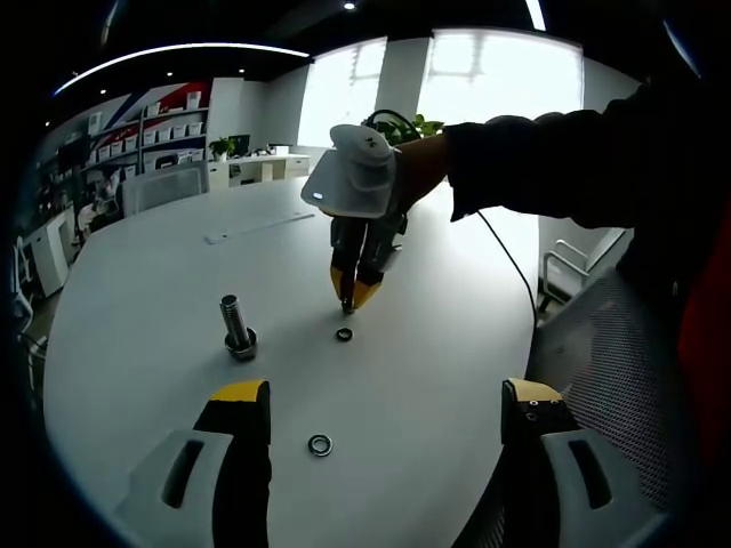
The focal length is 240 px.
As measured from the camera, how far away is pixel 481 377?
9.50 inches

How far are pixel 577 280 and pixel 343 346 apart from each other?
6.006 ft

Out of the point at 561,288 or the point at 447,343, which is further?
the point at 561,288

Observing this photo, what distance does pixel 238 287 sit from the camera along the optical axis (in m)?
0.315

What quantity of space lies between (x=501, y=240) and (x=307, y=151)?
12.415 ft

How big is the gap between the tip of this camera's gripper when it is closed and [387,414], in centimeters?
9.8

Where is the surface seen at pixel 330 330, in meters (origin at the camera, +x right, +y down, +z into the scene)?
(-0.055, 0.059, 0.275)

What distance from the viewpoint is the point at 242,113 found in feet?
11.042

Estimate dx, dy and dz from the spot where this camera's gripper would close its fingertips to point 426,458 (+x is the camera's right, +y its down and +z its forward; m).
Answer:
(0.037, 0.089, 0.042)

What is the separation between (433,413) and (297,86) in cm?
486.3

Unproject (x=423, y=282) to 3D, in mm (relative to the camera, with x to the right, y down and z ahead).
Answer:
(77, 5, 406)

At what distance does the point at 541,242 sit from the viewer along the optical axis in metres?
2.040

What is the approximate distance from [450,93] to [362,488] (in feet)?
10.150

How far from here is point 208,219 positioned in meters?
0.531

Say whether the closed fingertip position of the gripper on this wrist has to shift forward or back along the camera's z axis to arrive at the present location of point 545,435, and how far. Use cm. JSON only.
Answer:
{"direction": "back", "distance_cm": 5.8}

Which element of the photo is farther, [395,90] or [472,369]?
[395,90]

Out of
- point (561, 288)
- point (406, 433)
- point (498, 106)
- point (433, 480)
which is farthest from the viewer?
point (498, 106)

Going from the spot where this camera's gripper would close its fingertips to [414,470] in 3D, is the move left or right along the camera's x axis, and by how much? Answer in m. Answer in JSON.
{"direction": "right", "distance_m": 0.025}

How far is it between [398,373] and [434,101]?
2.990 meters

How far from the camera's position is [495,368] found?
0.835 feet

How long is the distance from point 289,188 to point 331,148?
84.3 centimetres

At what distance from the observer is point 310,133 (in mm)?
3368

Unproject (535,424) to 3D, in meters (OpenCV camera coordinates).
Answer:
(0.060, 0.055, 0.066)

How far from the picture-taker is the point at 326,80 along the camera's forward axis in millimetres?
2837

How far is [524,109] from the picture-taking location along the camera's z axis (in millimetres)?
1689

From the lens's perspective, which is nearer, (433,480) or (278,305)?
(433,480)

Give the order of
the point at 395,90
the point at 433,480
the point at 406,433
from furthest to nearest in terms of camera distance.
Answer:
the point at 395,90, the point at 406,433, the point at 433,480
